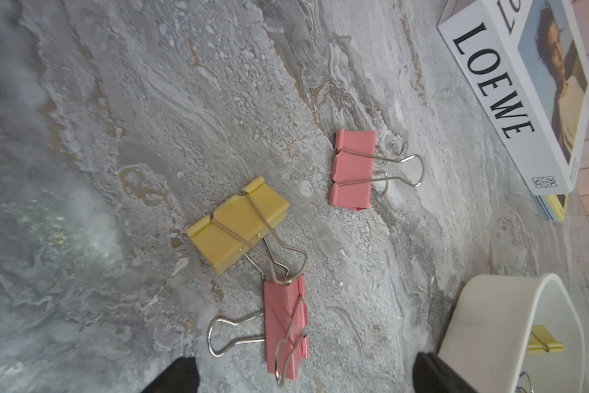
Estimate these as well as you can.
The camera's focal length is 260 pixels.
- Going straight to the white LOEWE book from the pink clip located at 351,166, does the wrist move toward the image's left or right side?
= right
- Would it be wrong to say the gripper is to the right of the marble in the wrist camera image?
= no
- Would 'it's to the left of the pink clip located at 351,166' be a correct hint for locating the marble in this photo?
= yes
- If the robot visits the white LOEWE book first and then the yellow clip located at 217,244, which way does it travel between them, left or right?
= left
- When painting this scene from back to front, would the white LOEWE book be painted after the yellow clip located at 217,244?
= no
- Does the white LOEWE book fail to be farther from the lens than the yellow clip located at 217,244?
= no
